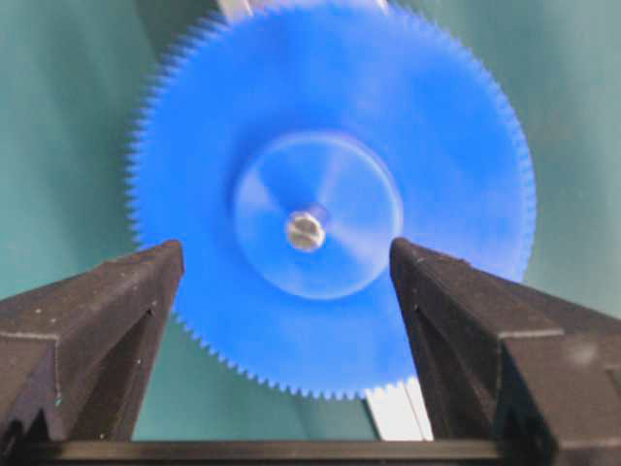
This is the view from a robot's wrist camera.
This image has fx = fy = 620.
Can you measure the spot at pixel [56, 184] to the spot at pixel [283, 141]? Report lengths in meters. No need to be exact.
around 0.15 m
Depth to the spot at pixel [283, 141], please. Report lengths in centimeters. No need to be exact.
around 22 cm
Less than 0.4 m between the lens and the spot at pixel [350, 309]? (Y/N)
Y
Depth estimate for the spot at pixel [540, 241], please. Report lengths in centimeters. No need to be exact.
around 27 cm
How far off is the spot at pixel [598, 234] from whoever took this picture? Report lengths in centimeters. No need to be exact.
around 26 cm
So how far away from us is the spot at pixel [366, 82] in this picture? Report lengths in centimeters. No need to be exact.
around 22 cm
